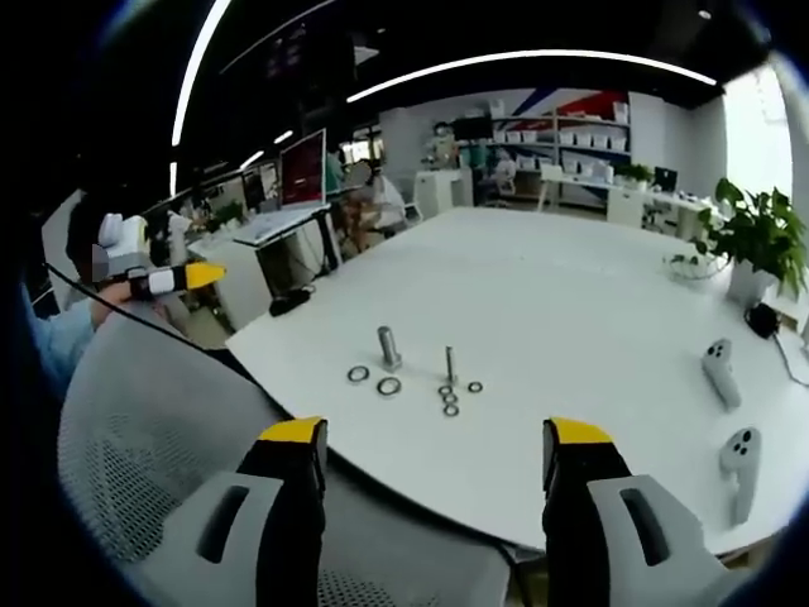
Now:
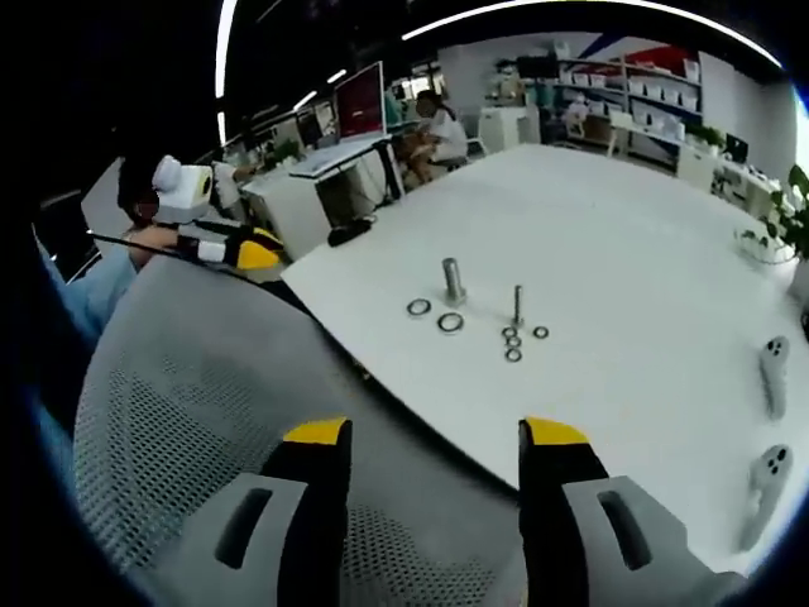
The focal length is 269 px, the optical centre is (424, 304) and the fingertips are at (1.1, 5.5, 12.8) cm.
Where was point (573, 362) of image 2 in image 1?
[508, 410]
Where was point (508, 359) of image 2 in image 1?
[446, 414]
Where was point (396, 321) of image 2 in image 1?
[337, 388]
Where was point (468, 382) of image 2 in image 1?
[409, 440]
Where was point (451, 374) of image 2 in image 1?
[393, 434]
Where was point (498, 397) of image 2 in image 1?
[439, 451]
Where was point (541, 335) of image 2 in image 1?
[476, 390]
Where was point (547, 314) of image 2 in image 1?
[480, 369]
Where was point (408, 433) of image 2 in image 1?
[358, 490]
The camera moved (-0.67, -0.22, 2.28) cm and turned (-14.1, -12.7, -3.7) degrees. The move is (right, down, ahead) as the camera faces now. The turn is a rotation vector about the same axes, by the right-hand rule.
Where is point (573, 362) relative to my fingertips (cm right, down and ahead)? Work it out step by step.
Same point in image 1: (508, 410)
Lens distortion: too large to triangulate
Estimated depth ≈ 26.6 cm
Right of the camera ≈ 16.9 cm
Down from the camera ≈ 6.5 cm
From the fingertips = (right, down, depth) − fingertips = (16.9, 6.5, 26.6) − (1.1, 5.5, 12.8) = (15.8, 1.0, 13.8) cm
Between the fingers? no
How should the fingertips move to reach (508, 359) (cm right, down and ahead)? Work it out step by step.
Same point in image 1: (446, 414)
Lens distortion: too large to triangulate
Estimated depth ≈ 29.1 cm
Right of the camera ≈ 9.6 cm
Down from the camera ≈ 6.2 cm
From the fingertips = (right, down, depth) − fingertips = (9.6, 6.2, 29.1) − (1.1, 5.5, 12.8) = (8.5, 0.7, 16.3) cm
Between the fingers? no
